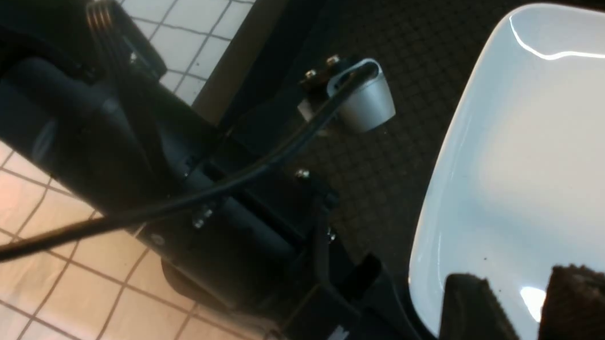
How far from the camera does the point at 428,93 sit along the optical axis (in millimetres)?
353

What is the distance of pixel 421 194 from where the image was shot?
12.60 inches

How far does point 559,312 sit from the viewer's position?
3.80 inches

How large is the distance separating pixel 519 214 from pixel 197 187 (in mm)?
201

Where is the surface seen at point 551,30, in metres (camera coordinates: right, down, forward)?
(0.164, -0.092, 0.340)

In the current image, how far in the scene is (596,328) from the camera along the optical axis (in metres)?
0.09

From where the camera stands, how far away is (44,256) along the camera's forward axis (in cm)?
35.0

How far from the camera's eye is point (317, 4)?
0.40 meters

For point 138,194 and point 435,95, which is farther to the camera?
point 435,95

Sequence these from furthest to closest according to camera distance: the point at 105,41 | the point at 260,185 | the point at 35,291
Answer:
the point at 35,291 > the point at 260,185 > the point at 105,41

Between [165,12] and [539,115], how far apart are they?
0.30 metres

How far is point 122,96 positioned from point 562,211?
248mm

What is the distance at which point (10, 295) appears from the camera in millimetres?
342

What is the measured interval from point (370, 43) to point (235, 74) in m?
0.10

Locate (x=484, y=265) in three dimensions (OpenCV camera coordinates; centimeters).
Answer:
(10.3, 5.4, 29.1)

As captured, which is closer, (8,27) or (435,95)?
(8,27)

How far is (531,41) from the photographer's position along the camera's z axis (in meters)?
0.34

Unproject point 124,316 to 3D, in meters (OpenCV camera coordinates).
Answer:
(-0.108, 0.089, 0.320)

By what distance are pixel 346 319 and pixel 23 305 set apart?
24.7 cm

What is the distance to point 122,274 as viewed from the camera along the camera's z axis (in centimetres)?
33.4

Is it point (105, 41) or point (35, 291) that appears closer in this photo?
point (105, 41)

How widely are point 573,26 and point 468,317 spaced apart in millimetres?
314

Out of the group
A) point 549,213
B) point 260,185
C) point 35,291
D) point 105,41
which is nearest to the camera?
point 105,41
